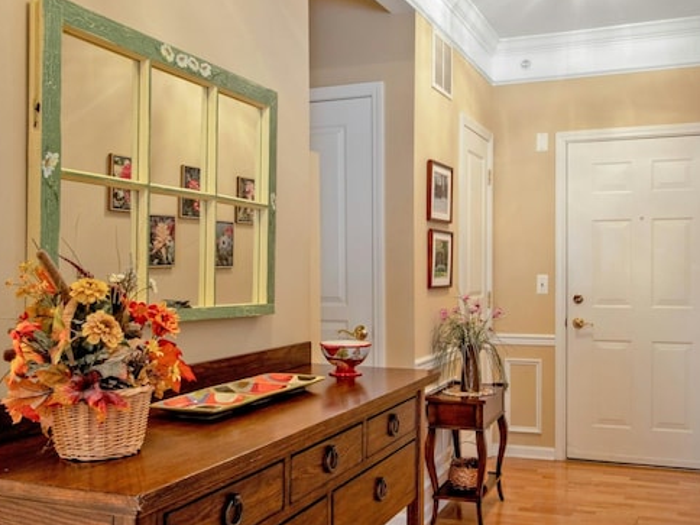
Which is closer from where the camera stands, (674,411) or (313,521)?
(313,521)

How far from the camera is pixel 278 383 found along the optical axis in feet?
6.45

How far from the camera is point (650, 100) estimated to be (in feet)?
14.9

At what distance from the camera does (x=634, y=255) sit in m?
4.61

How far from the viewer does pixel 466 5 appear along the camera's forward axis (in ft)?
13.4

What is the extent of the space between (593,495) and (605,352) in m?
0.96

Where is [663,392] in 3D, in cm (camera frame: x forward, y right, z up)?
(453, 187, -78)

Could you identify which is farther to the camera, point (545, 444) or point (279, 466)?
point (545, 444)

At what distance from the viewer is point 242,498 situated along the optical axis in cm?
137

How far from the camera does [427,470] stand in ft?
12.3

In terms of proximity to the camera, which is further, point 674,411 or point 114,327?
point 674,411

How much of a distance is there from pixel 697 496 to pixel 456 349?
1.50 m

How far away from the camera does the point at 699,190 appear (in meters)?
4.46

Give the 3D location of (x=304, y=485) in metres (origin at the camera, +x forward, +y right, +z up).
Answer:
(1.59, -0.09, -0.45)

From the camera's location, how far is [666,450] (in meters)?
4.53

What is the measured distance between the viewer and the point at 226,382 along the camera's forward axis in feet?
6.82

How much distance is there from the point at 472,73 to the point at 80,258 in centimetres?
332

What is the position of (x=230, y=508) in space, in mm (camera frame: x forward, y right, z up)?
(1333, -201, -417)

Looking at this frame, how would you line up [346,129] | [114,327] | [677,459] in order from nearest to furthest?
[114,327] → [346,129] → [677,459]

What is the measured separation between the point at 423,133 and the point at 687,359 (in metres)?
2.16

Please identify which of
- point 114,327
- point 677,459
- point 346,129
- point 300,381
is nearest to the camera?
point 114,327

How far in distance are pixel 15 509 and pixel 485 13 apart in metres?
3.75

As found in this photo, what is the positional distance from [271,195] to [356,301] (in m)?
1.52
